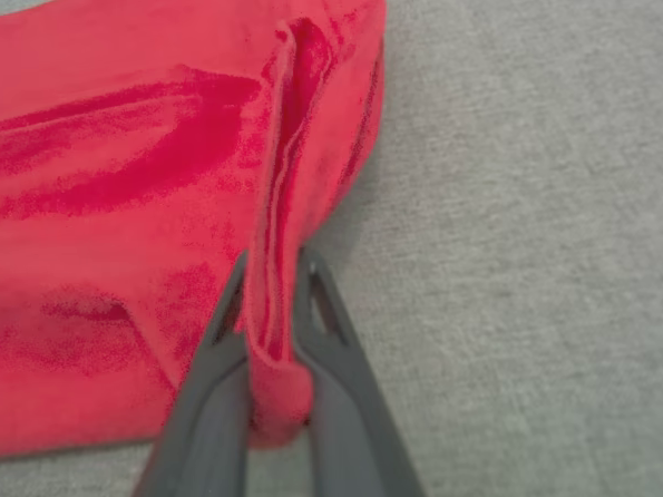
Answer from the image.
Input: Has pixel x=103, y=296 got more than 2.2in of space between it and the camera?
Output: Yes.
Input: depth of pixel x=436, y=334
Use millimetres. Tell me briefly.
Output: The range from the camera to pixel x=436, y=334 is 117mm.
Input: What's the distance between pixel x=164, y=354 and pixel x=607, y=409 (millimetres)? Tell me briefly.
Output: Going straight from pixel x=164, y=354 to pixel x=607, y=409 covers 88mm.
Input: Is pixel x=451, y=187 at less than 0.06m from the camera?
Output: No.
